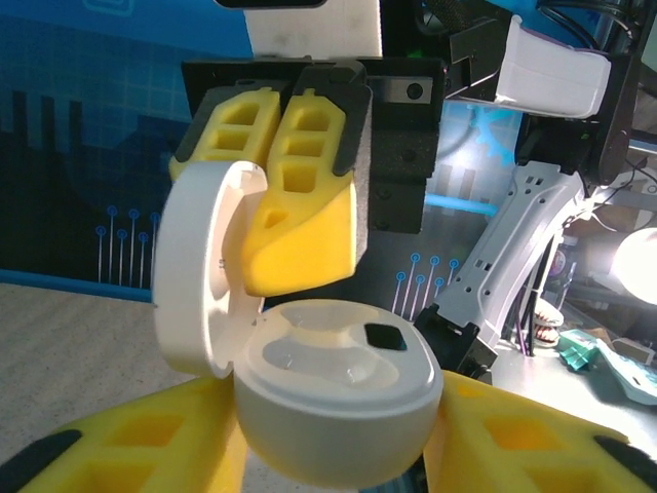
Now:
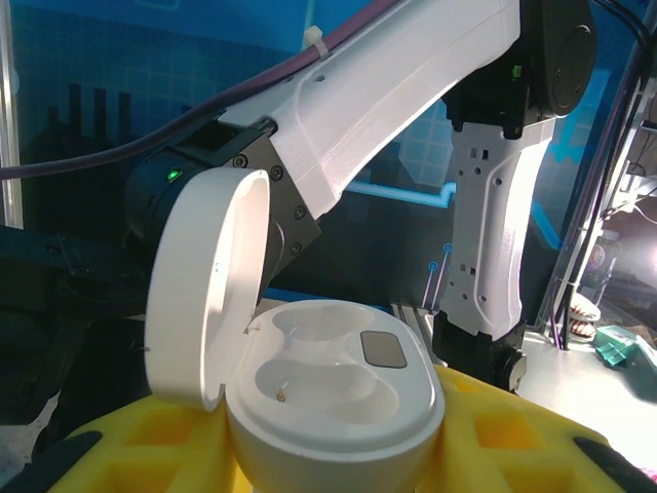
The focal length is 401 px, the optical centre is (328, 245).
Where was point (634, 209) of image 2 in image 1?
[592, 216]
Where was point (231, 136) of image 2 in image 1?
moved
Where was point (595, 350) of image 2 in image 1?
[559, 355]
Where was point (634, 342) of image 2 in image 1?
[595, 346]
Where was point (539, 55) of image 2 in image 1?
moved
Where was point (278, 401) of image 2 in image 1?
moved
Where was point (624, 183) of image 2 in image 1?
hidden
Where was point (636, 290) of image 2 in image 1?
[595, 292]
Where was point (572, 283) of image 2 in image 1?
[536, 290]
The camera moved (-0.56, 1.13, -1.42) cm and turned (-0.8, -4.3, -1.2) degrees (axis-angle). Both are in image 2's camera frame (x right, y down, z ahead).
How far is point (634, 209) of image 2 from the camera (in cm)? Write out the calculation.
Match in image 1: (592, 216)
Lens distortion: small
Corrected for the turn = (592, 216) rotated by (0.8, 4.3, 1.2) degrees = (638, 215)
Shift in y = 215 - 209 = 6 px, too small to triangulate
Depth by eye ≈ 66.2 cm
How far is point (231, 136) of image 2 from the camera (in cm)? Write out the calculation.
Match in image 1: it moved, so can't triangulate
Depth by eye ≈ 17.5 cm
